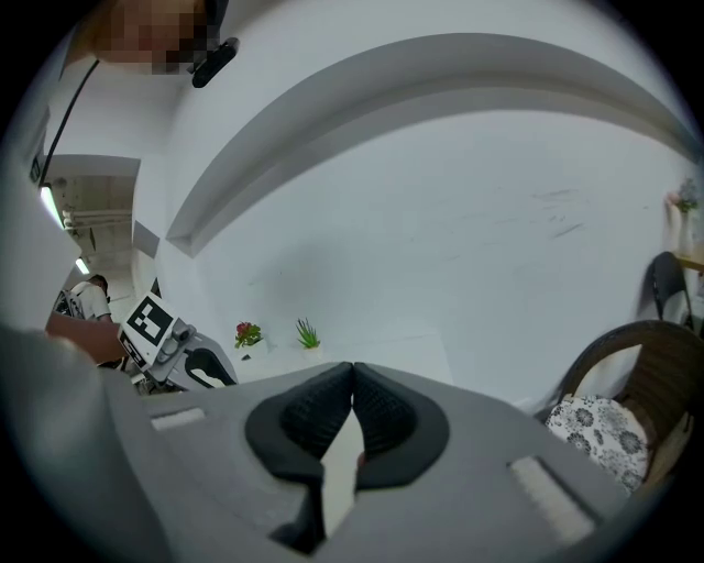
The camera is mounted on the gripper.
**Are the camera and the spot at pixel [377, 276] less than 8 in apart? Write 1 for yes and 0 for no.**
0

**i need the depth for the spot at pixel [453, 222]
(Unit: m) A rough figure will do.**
It's roughly 0.36 m from the lens.

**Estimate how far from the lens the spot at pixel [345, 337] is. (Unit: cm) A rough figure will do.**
It's roughly 52 cm from the lens.

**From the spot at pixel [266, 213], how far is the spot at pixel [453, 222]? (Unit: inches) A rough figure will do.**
Straight line: 24 in.

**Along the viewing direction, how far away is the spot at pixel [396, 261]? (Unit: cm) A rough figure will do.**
Roughly 42 cm.

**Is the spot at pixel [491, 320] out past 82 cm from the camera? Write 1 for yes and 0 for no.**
0

